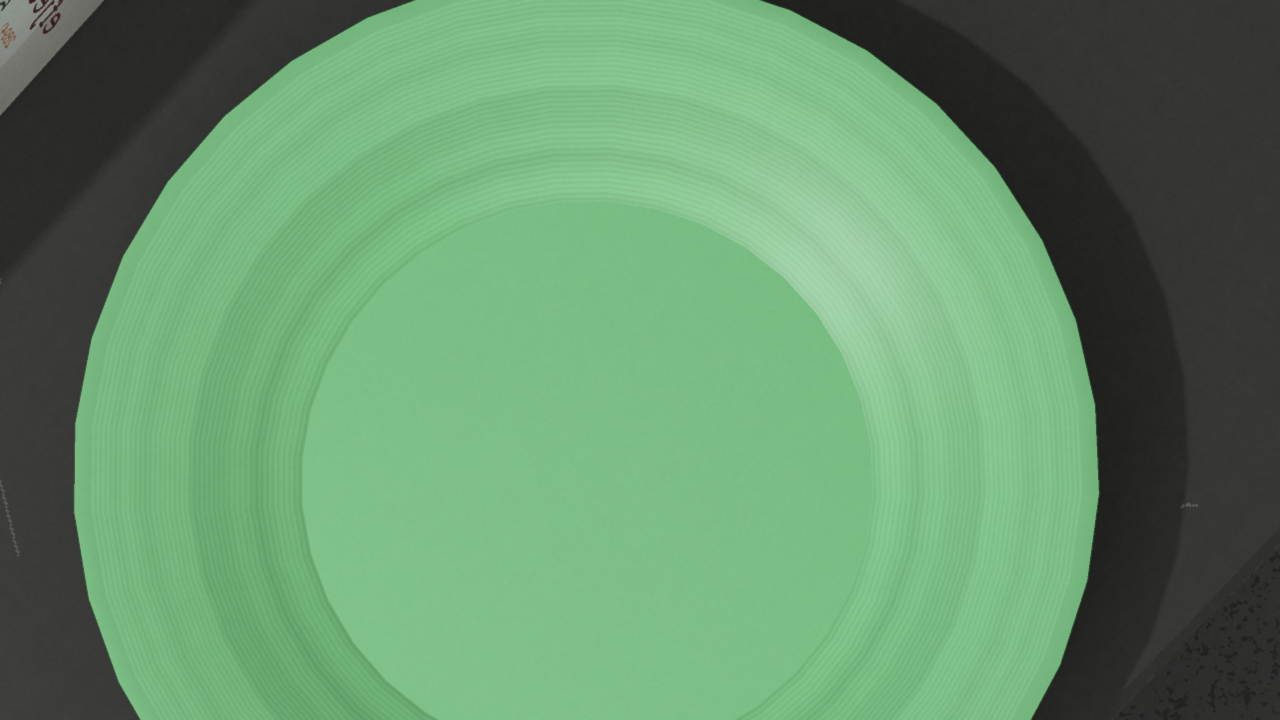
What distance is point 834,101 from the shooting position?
78.8 centimetres

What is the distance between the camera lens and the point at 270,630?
0.77m

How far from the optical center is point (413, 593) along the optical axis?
0.78 metres

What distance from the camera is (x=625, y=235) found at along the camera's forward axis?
2.611 feet

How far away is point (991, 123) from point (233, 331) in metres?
0.15

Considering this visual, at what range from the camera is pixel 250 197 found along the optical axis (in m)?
0.78

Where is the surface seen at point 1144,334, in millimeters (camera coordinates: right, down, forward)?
(98, -5, 796)

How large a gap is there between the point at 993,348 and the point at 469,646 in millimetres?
115

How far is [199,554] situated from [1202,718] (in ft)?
2.70

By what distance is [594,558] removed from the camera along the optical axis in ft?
2.56

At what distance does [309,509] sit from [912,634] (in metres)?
0.12

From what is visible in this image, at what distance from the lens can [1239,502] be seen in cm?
78.8

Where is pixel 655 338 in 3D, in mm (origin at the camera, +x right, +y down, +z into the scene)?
(3, -4, 791)

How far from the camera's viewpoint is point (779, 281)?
0.79 meters

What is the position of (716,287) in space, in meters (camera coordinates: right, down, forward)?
(0.015, -0.014, 0.793)

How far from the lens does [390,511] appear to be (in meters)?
0.78

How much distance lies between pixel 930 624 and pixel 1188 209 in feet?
0.33

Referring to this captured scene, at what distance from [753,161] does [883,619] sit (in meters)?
0.09
